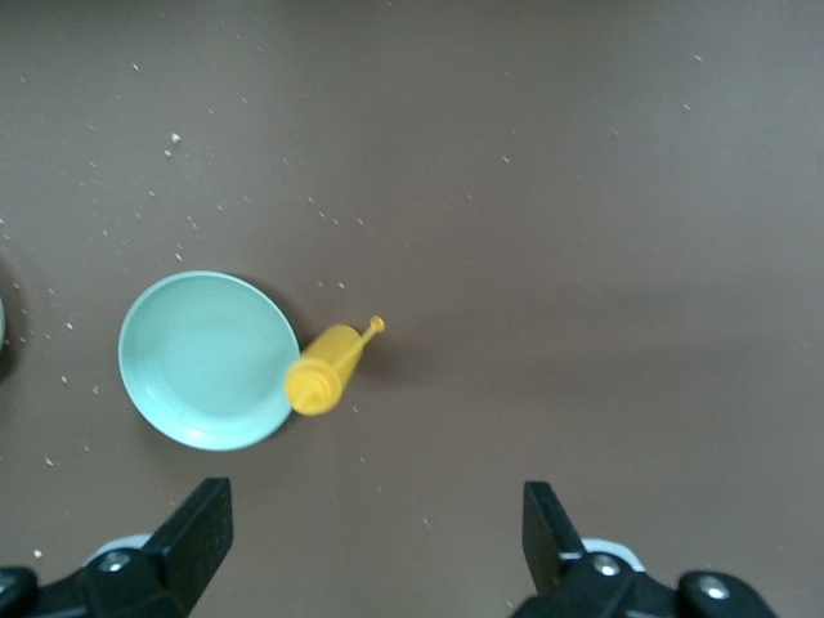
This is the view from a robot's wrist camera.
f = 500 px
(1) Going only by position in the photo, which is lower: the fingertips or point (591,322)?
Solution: the fingertips
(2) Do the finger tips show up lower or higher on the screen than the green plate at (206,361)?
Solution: lower
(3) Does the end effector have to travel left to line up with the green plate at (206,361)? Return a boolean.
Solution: true
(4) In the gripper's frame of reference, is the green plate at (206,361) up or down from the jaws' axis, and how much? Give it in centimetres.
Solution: down by 4.1 centimeters
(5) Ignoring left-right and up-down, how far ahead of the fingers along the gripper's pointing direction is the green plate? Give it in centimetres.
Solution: approximately 38.9 centimeters
